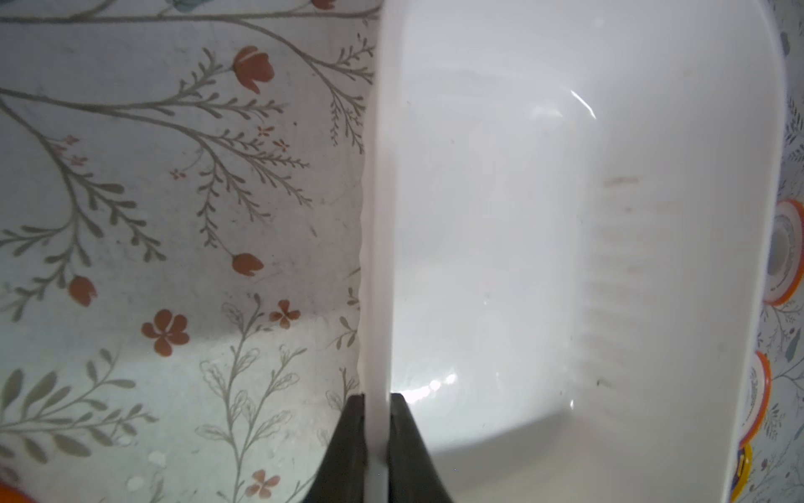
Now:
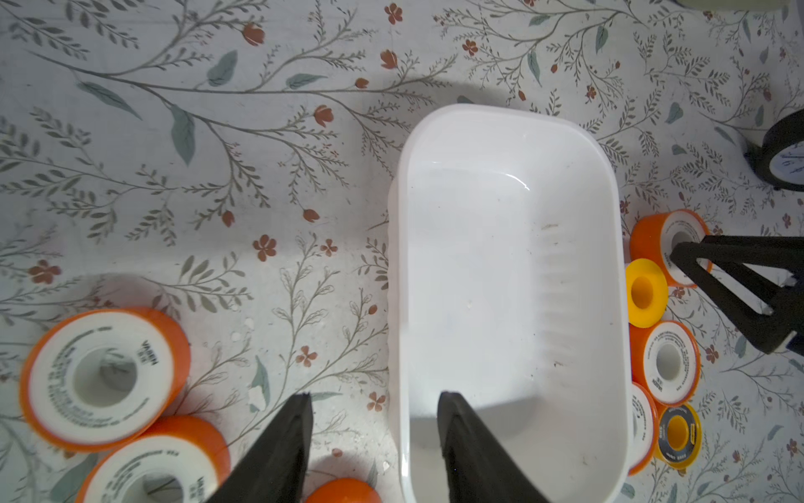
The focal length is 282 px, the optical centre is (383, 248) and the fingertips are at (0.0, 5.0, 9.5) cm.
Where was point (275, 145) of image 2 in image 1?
[160, 136]
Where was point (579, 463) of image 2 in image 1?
out of view
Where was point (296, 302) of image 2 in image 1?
[236, 410]
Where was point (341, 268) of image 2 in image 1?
[308, 343]
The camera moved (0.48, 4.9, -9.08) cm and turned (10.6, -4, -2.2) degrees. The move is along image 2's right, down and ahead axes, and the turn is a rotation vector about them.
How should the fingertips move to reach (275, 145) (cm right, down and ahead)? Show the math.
Same point in image 1: (160, 136)
Lens distortion: small
With the camera's turn undone = (160, 136) rotated by (-10.6, 4, 2.2) degrees = (204, 190)
Disparity in x = 204 - 275 = -71 px
Pixels from centre = 204 - 383 = -179 px
Depth = (focal length * move right - pixels from centre * move ahead) / disparity = (282 * 0.48 - (-179) * (-9.08)) / (-71) = (135.36 - 1625.32) / (-71) = -1489.96 / (-71) = 21.0 cm
Right of the camera ~ -8.0 cm
Down from the camera ~ -7.2 cm
Offset = (right, down, depth) - fingertips = (-8.0, -7.2, 21.0) - (0.0, 5.0, 9.5) = (-8.0, -12.2, 11.5) cm
Between the fingers? no
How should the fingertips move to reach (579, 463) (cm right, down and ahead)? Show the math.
Same point in image 1: out of view, so can't triangulate
Estimated depth ~ 20.0 cm
Right of the camera ~ 14.0 cm
Down from the camera ~ 14.3 cm
Offset = (right, down, depth) - fingertips = (14.0, 14.3, 20.0) - (0.0, 5.0, 9.5) = (14.0, 9.3, 10.5) cm
Between the fingers? no
